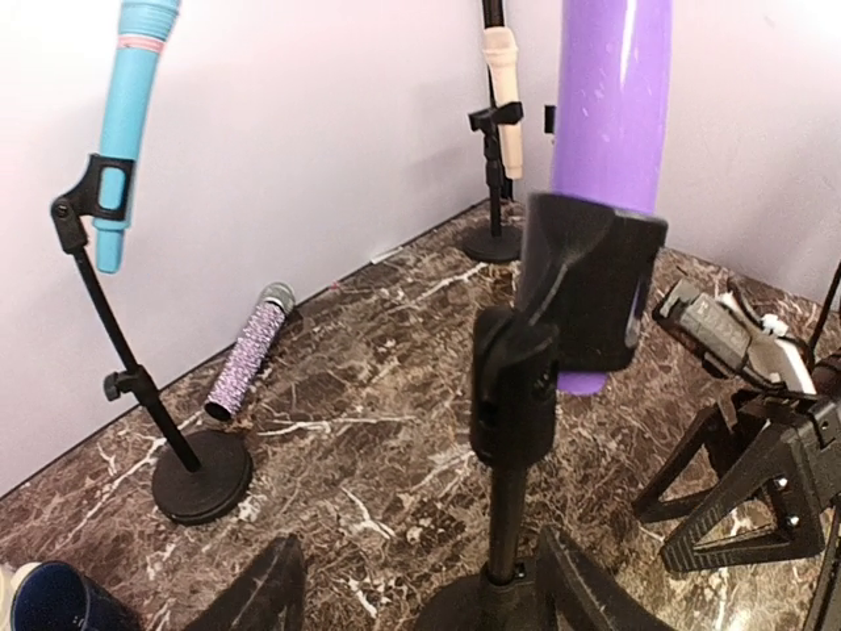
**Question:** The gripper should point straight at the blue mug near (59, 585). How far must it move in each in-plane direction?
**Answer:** Left 28.9 cm / down 21.3 cm

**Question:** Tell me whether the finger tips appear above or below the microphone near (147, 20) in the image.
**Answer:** Below

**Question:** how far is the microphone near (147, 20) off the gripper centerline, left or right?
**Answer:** Left 18.0 cm

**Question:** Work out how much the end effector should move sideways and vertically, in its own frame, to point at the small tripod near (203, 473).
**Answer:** Left 20.8 cm / down 21.4 cm

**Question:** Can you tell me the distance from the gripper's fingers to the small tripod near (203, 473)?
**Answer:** ~38.0 cm

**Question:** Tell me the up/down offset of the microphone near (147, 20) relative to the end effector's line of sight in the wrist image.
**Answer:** Up 18.0 cm

